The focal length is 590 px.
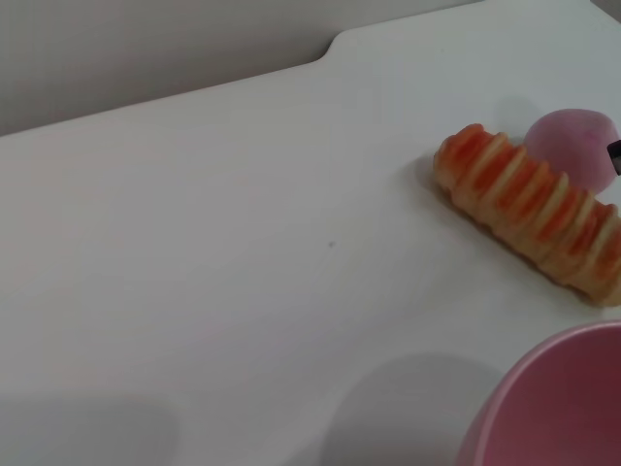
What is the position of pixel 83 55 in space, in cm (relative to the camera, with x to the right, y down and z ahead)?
(-12.1, -9.9, 32.9)

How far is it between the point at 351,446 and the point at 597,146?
269 millimetres

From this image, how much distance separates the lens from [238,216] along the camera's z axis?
0.319m

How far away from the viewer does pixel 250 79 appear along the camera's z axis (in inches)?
15.79

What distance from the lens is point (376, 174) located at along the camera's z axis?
376mm

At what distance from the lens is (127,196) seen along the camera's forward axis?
305mm

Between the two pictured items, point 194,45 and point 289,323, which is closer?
point 289,323

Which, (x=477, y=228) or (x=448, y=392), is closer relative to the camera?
(x=448, y=392)

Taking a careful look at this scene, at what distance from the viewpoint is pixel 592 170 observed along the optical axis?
39.9 cm

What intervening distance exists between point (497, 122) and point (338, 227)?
19.6cm

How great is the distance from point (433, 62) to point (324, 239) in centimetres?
23.4

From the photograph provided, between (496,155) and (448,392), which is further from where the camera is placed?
(496,155)

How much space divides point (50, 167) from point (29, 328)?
9.3 cm

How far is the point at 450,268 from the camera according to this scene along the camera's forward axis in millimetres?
344

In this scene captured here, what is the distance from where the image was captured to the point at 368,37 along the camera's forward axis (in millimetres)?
480

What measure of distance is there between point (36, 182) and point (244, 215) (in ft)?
0.341

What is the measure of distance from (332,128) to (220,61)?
90 mm

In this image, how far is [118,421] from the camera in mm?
234

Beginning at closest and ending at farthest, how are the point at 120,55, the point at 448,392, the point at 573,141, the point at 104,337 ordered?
the point at 104,337
the point at 448,392
the point at 120,55
the point at 573,141

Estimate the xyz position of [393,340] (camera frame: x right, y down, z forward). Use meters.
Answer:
(0.045, 0.053, 0.299)

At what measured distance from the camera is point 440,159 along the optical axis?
365mm

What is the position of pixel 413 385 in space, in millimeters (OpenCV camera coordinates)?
(53, 72, 285)

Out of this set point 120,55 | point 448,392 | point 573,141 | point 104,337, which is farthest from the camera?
point 573,141
